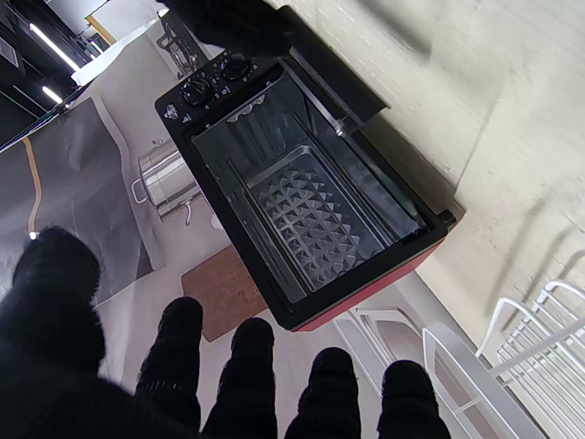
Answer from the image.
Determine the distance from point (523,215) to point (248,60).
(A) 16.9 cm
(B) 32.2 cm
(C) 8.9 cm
(B) 32.2 cm
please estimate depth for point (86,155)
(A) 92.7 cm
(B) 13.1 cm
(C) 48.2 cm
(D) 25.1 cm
(A) 92.7 cm
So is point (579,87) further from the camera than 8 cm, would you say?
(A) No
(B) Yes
(B) Yes
